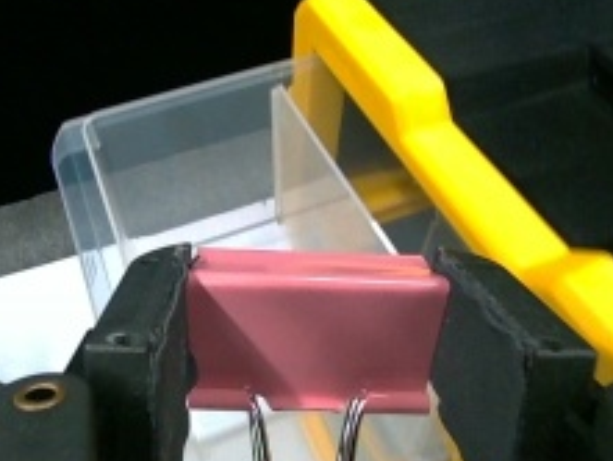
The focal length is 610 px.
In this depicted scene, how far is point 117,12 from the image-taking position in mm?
1003

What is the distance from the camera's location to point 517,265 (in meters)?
0.142

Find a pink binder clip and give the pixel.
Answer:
(309, 337)

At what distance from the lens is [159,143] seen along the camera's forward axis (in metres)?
0.203

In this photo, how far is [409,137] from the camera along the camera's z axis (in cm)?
16.9

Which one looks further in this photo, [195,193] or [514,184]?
[195,193]

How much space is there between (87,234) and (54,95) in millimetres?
1016

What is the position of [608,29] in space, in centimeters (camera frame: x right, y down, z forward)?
(9.1, -6.1, 19.2)

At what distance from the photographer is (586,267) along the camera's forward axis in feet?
0.435

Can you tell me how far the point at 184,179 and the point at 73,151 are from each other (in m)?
0.043

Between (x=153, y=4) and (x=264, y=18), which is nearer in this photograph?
(x=153, y=4)

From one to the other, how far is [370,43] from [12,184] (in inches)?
47.40

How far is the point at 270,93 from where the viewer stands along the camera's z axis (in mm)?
210

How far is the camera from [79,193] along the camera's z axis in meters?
0.188

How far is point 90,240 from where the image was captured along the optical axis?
182 mm

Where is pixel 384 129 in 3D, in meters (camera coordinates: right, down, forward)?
(0.022, -0.029, 0.177)

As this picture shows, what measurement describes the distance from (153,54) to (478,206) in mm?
1047
